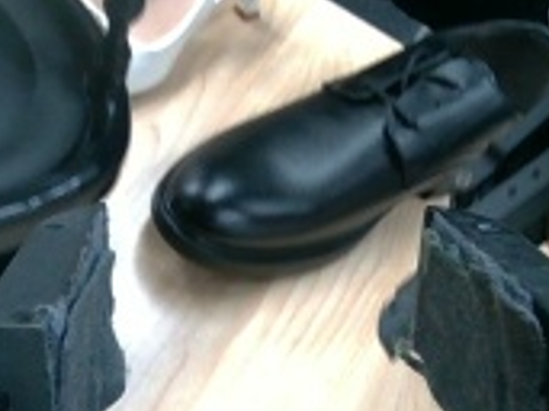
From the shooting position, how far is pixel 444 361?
0.103 m

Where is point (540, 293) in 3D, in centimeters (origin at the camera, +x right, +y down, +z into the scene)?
(3.0, 1.0, 8.3)

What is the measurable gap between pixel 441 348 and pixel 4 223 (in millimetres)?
181

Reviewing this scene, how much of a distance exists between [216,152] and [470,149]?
0.149 meters

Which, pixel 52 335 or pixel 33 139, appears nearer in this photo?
pixel 52 335

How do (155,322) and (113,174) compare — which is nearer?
(113,174)

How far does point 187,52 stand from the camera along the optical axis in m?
0.485

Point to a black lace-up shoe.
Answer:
[351, 155]

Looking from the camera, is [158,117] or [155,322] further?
[158,117]

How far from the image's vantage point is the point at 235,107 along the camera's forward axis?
469mm

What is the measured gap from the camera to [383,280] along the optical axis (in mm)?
425

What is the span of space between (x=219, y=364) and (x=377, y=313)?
105mm

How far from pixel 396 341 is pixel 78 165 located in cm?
13.6

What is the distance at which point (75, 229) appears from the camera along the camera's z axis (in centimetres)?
9.7

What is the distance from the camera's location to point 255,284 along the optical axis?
15.42 inches

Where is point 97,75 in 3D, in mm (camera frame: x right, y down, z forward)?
(-76, -56, 296)

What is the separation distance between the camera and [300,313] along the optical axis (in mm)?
391

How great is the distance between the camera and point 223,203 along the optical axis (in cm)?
35.8
